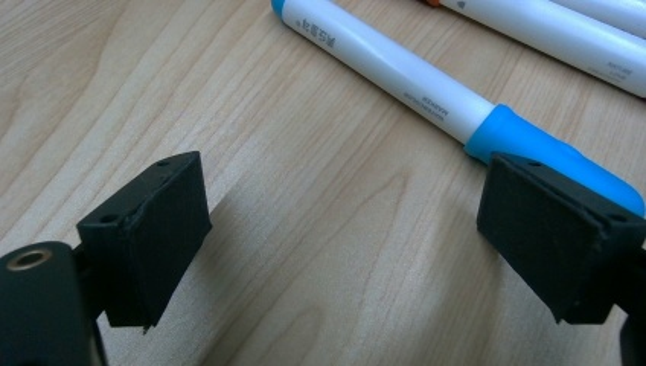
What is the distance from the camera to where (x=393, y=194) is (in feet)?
0.340

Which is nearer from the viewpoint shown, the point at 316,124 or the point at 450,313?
the point at 450,313

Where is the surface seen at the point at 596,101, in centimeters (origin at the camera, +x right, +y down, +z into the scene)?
(9.9, -3.0, 11.8)

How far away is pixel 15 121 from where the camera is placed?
11.3 centimetres

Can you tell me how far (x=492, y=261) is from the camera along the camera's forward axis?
9.6cm

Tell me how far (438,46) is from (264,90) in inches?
2.72

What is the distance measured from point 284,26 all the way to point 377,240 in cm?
9.1

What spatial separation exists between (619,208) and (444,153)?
56 mm

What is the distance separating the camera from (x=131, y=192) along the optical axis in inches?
2.49

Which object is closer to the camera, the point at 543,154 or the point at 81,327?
the point at 81,327

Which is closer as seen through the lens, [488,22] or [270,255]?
[270,255]

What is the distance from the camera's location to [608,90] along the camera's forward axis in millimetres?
120

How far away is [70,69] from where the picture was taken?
12.2 centimetres

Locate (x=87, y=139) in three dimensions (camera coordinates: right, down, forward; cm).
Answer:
(-7.9, -1.5, 11.0)

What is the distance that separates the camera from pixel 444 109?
10.1cm

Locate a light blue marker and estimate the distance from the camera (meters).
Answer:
(427,84), 0.103 meters

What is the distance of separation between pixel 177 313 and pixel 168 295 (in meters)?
0.029

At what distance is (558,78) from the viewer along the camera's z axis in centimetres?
12.2
